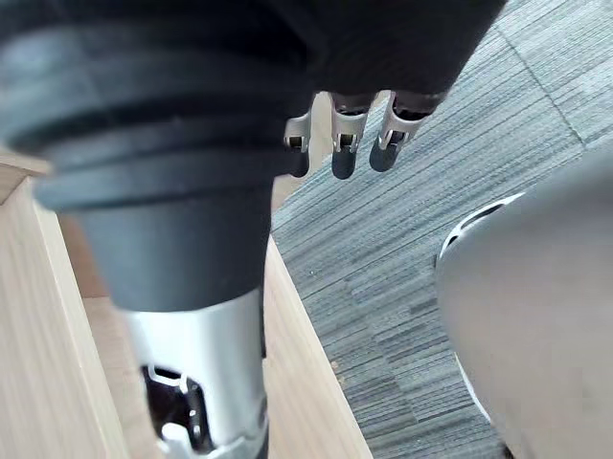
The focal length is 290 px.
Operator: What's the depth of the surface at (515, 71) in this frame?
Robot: About 53.2 cm.
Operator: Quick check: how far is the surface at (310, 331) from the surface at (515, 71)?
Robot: About 66.1 cm.
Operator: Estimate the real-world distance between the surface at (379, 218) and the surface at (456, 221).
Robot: About 14.7 cm.
